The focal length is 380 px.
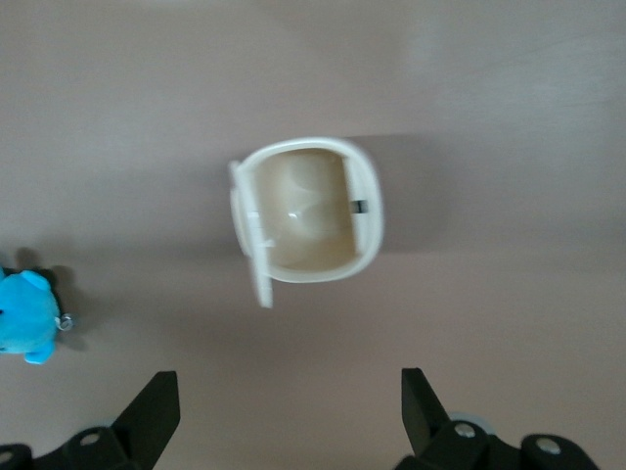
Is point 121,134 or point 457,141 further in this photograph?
point 121,134

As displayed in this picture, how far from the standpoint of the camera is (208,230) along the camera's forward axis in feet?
1.68

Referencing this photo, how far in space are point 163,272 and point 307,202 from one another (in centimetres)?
24.5

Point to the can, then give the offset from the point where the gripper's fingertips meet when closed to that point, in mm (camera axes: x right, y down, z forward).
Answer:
(364, 210), offset (50, -76, 171)

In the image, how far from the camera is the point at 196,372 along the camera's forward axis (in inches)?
23.02

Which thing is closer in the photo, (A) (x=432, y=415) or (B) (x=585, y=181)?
(A) (x=432, y=415)

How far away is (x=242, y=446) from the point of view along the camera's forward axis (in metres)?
0.61

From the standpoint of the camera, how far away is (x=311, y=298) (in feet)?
1.67

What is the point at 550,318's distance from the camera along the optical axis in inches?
17.74

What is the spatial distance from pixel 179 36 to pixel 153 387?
0.45m

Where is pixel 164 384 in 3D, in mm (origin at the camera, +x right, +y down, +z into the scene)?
(-52, 50, 127)

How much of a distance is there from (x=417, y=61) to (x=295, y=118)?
0.487 ft

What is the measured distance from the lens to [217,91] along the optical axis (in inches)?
18.04

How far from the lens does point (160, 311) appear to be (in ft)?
1.86

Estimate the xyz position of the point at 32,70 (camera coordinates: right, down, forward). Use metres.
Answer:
(-0.383, -0.223, 0.503)

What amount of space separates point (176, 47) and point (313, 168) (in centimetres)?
22.3

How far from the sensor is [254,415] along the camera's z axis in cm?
58.4
